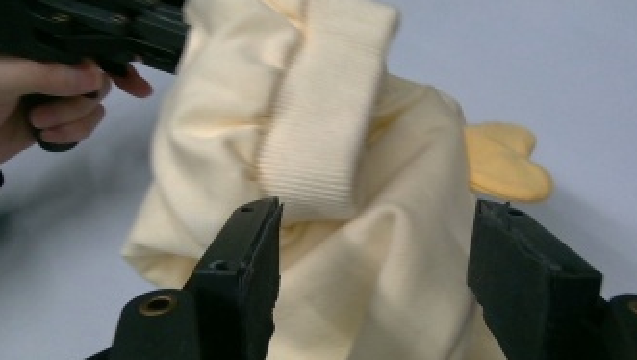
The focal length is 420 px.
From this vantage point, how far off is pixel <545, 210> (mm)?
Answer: Roughly 204 mm
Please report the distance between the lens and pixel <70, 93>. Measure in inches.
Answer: Roughly 8.8 in
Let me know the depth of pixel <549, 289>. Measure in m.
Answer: Roughly 0.067 m
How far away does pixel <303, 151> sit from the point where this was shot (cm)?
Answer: Roughly 13.3 cm
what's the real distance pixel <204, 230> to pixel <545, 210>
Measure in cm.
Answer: Roughly 16.3 cm
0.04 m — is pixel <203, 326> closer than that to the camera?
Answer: No
